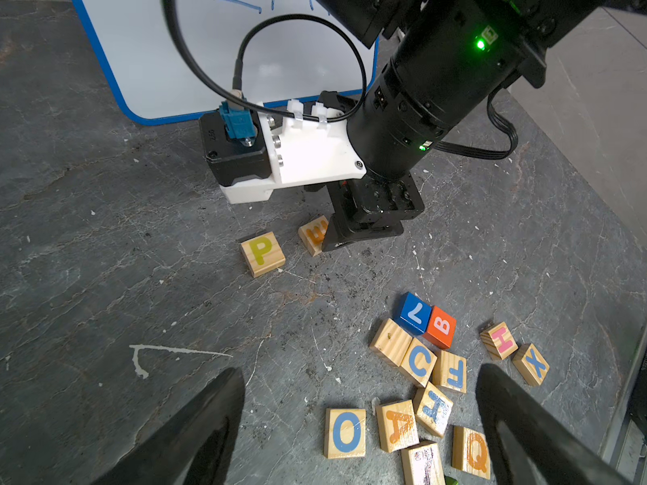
For the fingertips to be even with the wooden block at x=263, y=253, the arm must advance 148 millimeters.
Compared with the jaws, the wooden block at x=263, y=253 is off to the left.
